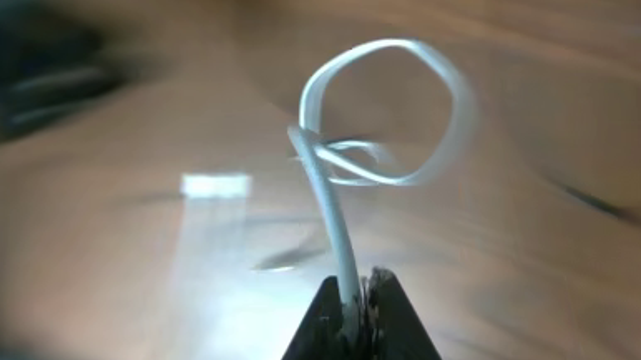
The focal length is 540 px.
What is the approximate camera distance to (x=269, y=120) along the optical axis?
1.605 feet

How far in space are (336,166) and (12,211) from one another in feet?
1.060

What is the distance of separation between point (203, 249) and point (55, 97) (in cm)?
23.2

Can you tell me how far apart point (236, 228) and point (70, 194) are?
169 mm

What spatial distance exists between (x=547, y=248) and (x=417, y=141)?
0.139 meters

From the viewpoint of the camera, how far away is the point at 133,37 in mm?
512

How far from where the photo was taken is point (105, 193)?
522 millimetres

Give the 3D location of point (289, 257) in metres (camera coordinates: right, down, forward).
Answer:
(-0.027, 0.068, 0.490)

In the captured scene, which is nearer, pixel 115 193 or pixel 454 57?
pixel 454 57

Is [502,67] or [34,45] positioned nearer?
[34,45]

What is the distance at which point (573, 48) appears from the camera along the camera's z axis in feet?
1.432

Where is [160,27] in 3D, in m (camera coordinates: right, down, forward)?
(-0.151, -0.145, 0.507)

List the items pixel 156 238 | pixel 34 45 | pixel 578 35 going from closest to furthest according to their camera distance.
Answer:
1. pixel 34 45
2. pixel 578 35
3. pixel 156 238

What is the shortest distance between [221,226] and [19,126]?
0.224 m

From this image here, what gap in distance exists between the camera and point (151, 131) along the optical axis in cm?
51.2

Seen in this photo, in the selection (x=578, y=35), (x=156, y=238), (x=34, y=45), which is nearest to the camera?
(x=34, y=45)

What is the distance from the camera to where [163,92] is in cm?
50.8

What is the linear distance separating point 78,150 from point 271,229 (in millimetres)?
205

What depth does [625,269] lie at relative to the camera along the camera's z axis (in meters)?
0.435

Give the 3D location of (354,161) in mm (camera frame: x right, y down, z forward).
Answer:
(31, -17, 475)

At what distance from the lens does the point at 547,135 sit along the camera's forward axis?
443 mm

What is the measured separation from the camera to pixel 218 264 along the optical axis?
1.650ft

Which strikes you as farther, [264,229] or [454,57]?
[264,229]
